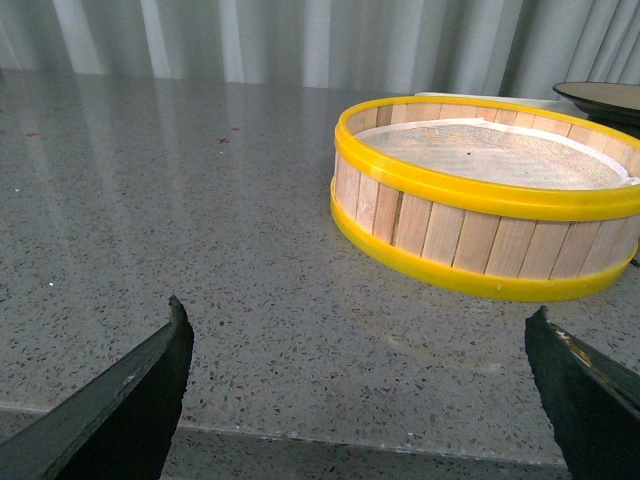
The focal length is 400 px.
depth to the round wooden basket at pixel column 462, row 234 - 21.2 cm
